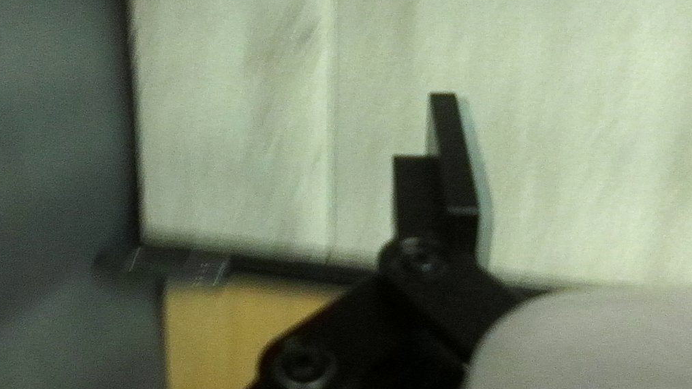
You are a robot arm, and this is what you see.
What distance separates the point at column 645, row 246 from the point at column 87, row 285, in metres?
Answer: 0.394
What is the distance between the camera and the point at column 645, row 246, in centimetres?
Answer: 47.8
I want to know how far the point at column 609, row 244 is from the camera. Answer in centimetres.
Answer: 48.5
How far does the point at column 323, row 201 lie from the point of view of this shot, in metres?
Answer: 0.540
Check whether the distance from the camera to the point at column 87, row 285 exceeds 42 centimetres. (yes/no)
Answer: Yes
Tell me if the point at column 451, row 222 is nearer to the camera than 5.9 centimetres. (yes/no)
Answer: No
